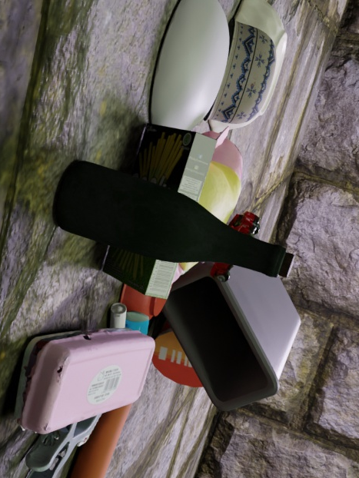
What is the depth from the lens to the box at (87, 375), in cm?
63.4
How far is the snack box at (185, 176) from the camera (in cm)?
64.8
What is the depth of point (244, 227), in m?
0.803
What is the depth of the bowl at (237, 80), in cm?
79.5
